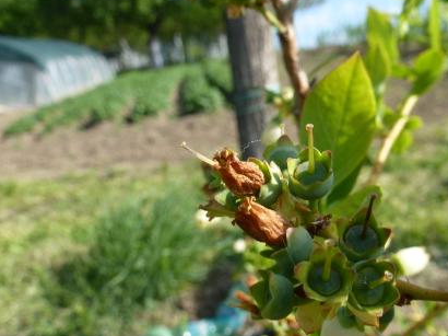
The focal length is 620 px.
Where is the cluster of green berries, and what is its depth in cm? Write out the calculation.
Pixel: (306, 243)
Opposite edges: (227, 149), (363, 333)
Size in the image = sqrt((363 - 227)**2 + (333 - 149)**2) = 229 px
True size ~ 4.7 cm
Distance from the camera = focal length * true size / size in the image = 620 * 4.7 / 229 = 12.7 cm
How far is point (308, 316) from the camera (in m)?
0.131
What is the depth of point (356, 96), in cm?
14.3
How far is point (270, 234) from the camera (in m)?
0.128
